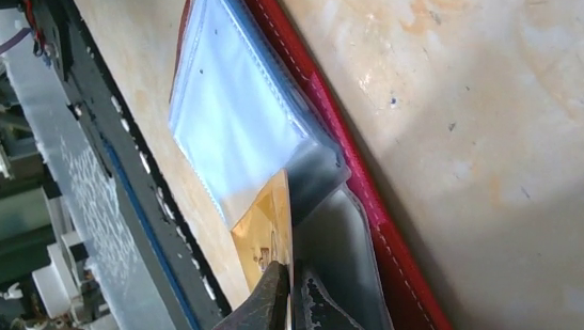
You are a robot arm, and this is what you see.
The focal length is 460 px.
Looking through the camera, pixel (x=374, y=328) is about 4.7in away.
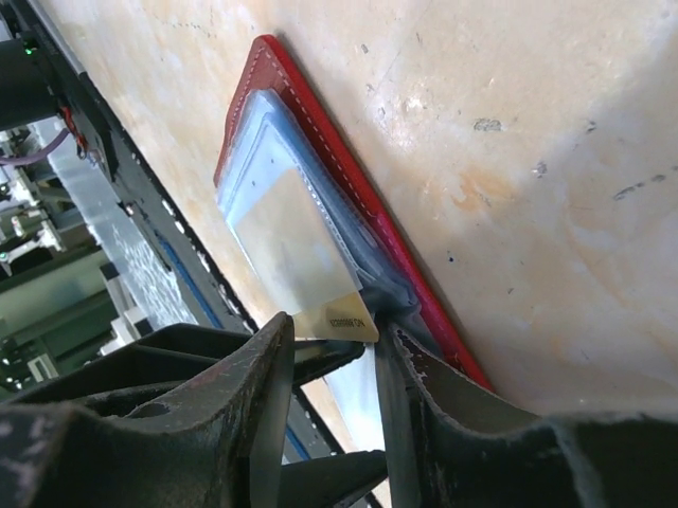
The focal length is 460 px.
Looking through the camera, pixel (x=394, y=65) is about 3.8in away.
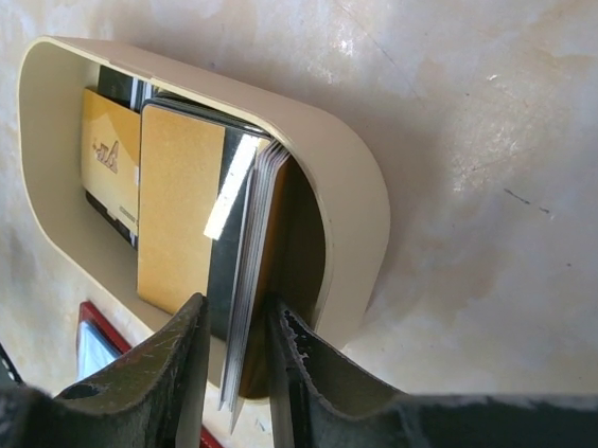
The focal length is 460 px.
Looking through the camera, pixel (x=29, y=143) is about 8.8in away.
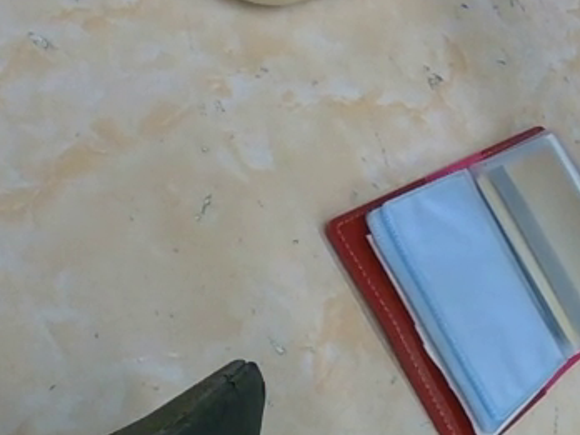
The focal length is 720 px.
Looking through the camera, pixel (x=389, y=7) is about 13.3in away.
